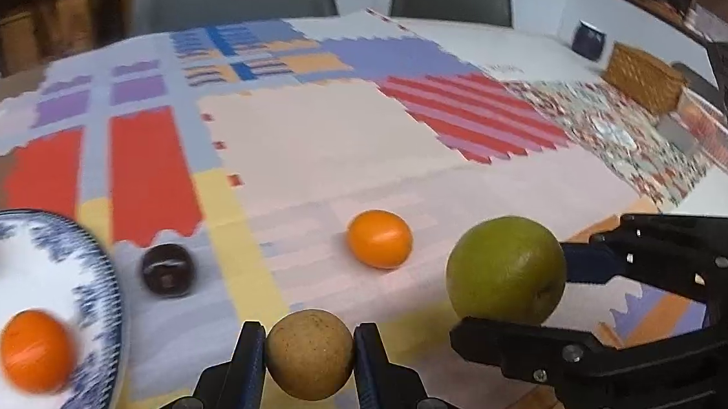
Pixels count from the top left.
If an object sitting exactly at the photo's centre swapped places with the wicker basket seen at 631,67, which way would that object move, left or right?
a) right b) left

a

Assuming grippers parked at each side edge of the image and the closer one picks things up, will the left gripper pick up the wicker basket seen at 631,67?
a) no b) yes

a

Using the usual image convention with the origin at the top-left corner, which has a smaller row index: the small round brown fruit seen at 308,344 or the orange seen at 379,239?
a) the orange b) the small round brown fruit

a

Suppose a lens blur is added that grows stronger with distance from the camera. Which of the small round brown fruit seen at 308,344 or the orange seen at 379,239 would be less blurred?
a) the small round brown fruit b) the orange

a

